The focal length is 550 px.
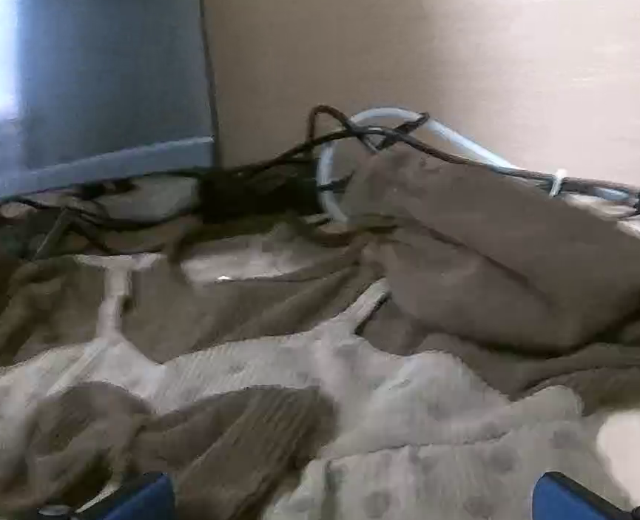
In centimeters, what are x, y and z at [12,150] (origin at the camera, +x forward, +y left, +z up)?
(30.6, 19.5, 7.7)

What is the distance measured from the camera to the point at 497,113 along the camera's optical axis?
40.0 cm

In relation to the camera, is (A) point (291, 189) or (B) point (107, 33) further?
(A) point (291, 189)

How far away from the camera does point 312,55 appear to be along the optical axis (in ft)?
1.428

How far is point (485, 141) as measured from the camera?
41.3cm

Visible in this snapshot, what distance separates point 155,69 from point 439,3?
235 mm

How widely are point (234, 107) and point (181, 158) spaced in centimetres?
23.1

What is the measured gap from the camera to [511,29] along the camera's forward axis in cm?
37.0

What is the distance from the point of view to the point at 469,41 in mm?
386

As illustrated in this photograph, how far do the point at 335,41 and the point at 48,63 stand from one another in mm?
231

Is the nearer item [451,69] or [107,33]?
[107,33]

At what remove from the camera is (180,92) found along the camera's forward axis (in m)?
0.255

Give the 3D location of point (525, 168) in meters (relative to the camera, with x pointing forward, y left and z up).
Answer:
(0.408, -0.160, 0.077)

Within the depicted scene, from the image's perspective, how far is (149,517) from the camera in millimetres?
102

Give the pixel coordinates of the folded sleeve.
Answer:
[523,290]

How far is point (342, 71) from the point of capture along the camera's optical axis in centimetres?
43.2

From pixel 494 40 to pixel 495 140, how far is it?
8.1 centimetres
